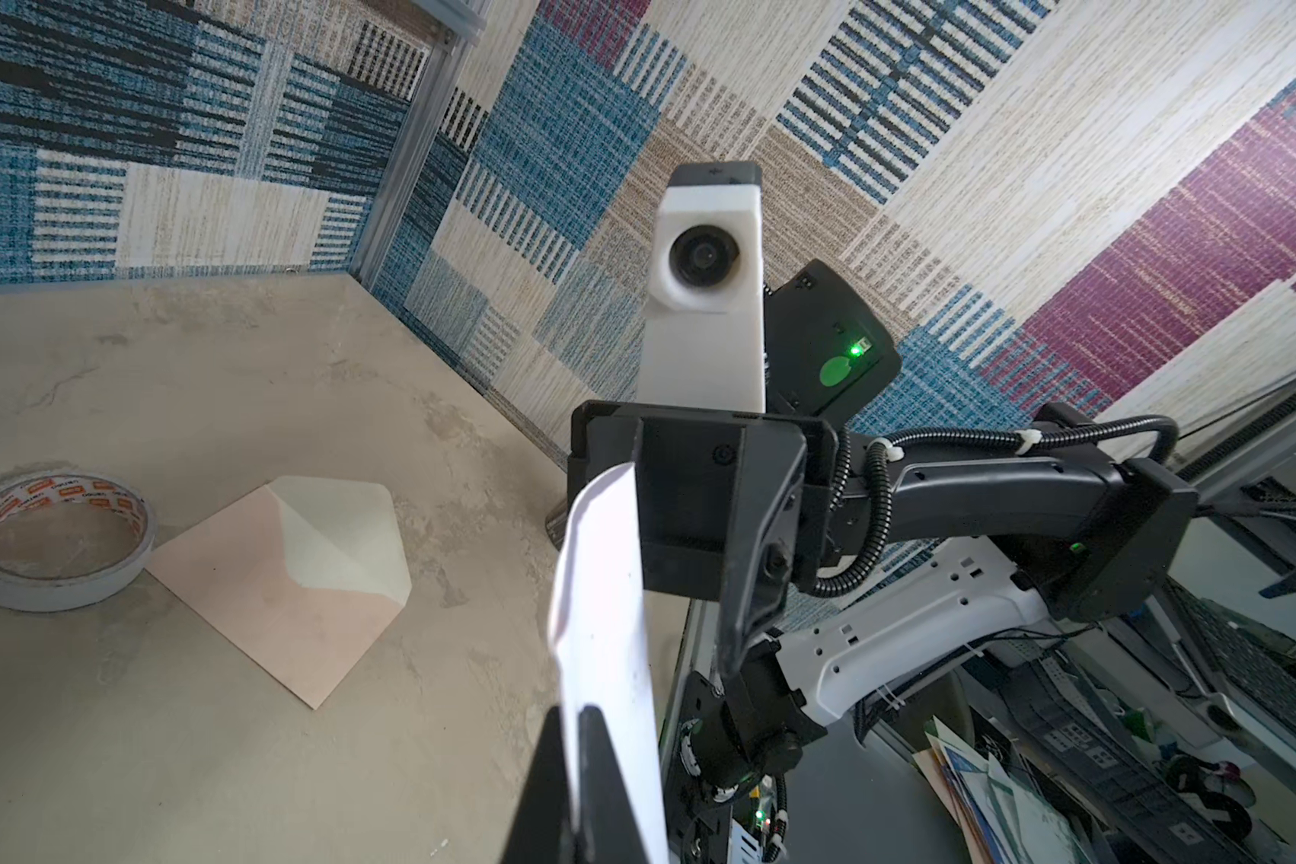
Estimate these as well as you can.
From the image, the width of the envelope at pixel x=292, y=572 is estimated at 161 mm.
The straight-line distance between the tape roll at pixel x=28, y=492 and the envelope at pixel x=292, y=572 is 170 mm.
